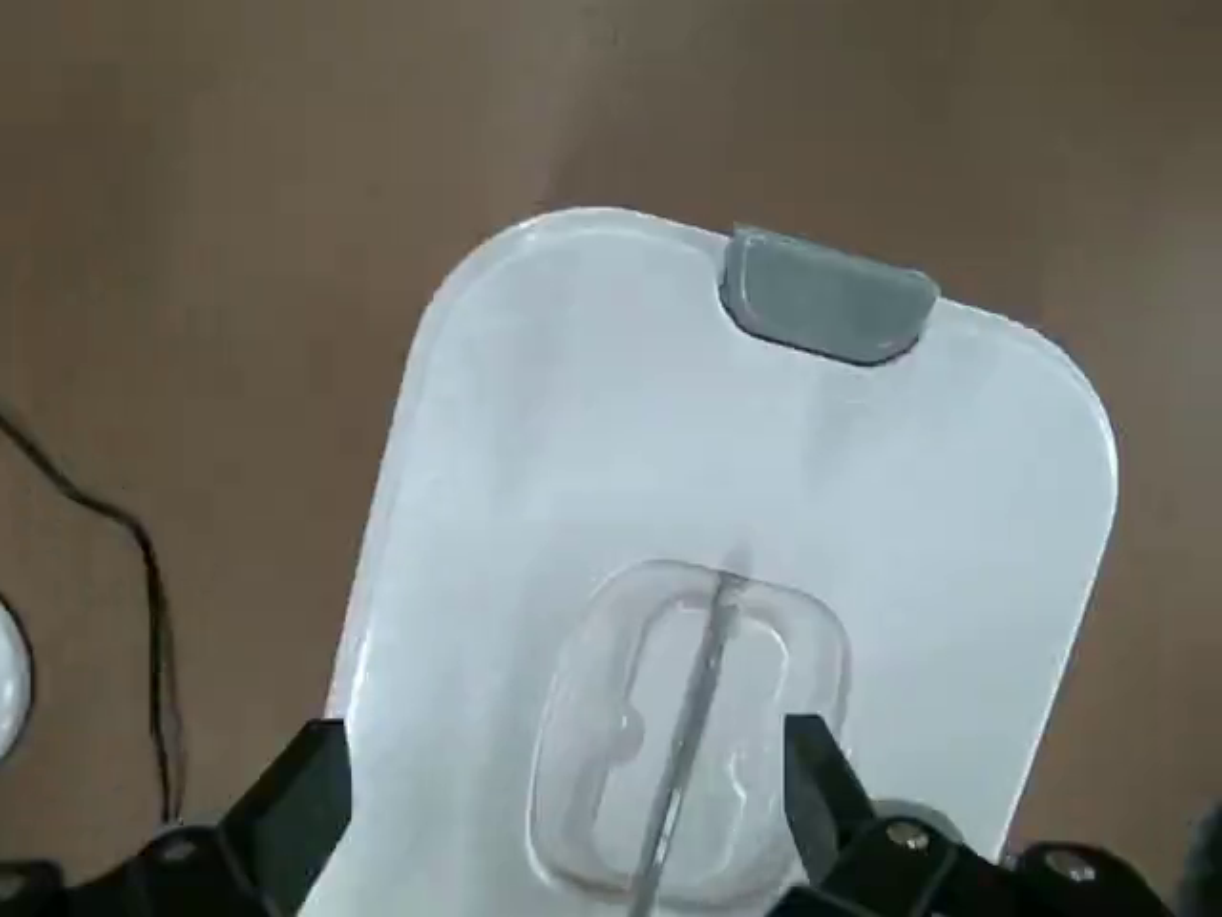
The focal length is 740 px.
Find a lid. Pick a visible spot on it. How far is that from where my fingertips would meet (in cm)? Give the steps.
Where the fingertips would meet: at (572, 721), depth: about 15.6 cm
Lid: at (659, 516), depth: about 23.7 cm
Forward = object depth - fingertip depth = 23.7 - 15.6 = 8.1 cm
Right of the fingertips: about 2.3 cm
Down from the fingertips: about -3.7 cm
Distance = sqrt(forward^2 + right^2 + down^2) = sqrt(8.1^2 + 2.3^2 + (-3.7)^2) = 9.2 cm
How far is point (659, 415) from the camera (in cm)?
23.2
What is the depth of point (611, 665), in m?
0.244
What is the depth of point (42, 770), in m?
0.395
